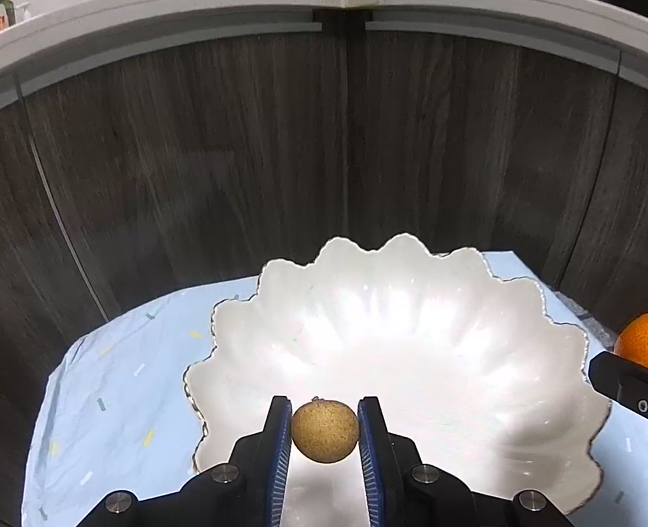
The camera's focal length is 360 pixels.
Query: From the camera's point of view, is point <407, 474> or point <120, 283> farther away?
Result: point <120, 283>
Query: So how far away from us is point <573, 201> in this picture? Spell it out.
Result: three hundred fifty-one millimetres
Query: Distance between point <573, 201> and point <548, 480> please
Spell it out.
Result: three hundred twenty-seven millimetres
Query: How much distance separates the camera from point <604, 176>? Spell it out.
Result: three hundred six millimetres
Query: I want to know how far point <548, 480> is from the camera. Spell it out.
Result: one hundred sixty-four millimetres
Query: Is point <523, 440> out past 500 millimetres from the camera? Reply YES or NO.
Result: NO
